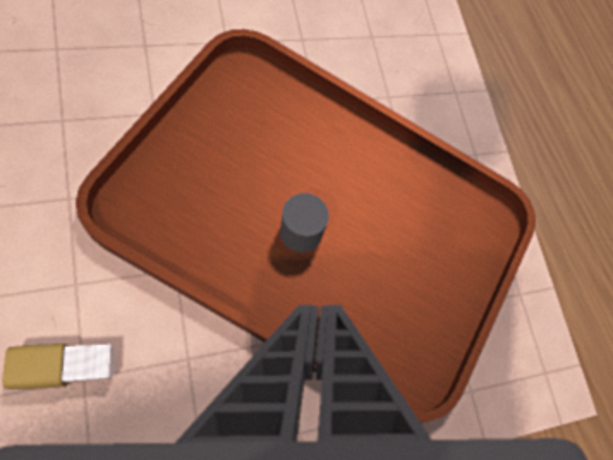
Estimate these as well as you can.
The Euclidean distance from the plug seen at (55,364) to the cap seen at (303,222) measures 0.119 m.
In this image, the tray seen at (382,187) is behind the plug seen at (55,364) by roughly 0.058 m.
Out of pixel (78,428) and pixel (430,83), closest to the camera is pixel (78,428).
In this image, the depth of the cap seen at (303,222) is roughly 0.249 m.
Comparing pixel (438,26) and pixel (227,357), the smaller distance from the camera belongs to pixel (227,357).
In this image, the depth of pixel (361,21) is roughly 0.332 m.
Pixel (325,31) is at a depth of 0.326 m.
